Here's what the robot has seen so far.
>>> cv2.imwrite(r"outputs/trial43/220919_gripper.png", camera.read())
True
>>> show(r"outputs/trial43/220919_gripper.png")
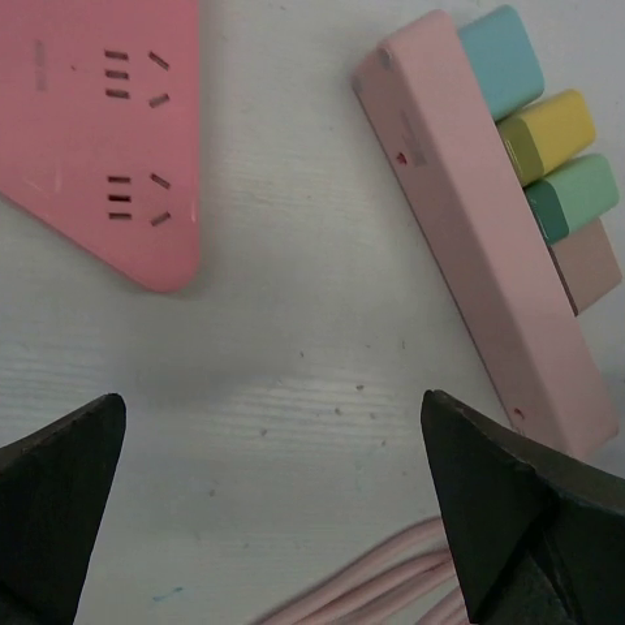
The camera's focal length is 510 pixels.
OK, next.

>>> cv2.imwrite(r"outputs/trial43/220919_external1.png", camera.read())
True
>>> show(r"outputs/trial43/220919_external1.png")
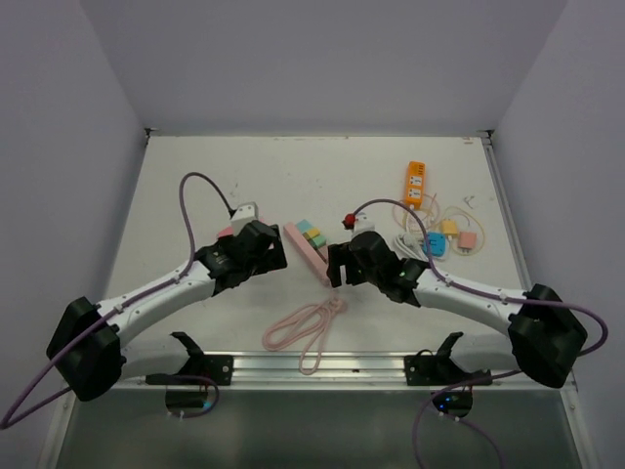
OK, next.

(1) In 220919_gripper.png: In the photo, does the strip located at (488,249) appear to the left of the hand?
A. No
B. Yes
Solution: A
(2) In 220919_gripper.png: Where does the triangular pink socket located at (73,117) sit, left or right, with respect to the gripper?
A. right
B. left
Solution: B
